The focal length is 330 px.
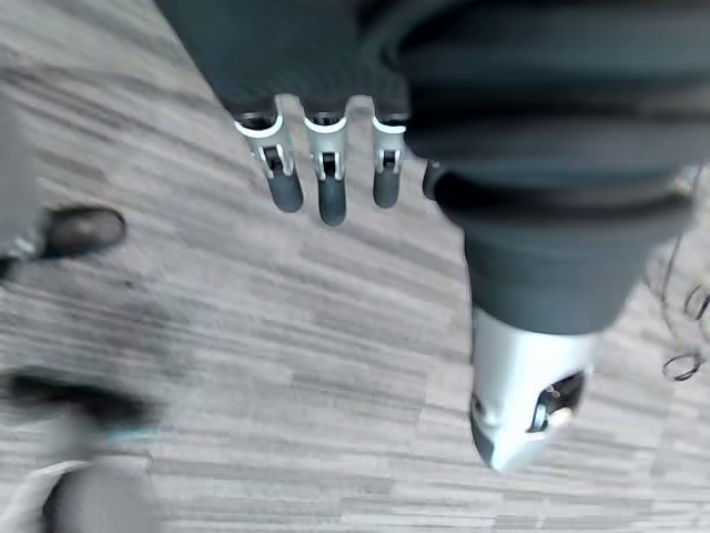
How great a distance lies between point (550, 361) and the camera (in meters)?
0.156

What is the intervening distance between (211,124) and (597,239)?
1.971ft

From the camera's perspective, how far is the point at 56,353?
49.6 cm

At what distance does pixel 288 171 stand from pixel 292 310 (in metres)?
0.507

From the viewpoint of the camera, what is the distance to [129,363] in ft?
1.750

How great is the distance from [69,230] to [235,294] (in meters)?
0.241

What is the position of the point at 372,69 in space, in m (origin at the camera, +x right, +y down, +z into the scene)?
(0.001, -0.037, 0.061)

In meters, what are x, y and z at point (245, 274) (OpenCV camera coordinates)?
(-0.205, -0.002, 0.584)

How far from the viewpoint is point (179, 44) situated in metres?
0.517

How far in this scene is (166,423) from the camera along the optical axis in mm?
562

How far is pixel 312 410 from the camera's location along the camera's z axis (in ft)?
2.157

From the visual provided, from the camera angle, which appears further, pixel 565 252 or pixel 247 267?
pixel 247 267

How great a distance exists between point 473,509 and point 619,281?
97.0 cm

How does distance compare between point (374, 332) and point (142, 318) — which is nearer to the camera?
point (142, 318)

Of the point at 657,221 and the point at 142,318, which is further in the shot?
the point at 142,318

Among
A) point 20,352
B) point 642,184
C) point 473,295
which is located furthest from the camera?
point 20,352

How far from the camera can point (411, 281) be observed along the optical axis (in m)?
0.712

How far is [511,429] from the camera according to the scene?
185 millimetres

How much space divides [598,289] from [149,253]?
1.939 ft

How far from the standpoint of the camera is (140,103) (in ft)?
1.660

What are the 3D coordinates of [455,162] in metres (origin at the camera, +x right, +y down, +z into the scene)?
(0.017, -0.021, 0.063)

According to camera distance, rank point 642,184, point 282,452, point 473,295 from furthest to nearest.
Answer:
point 282,452, point 473,295, point 642,184

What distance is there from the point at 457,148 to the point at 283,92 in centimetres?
3.7
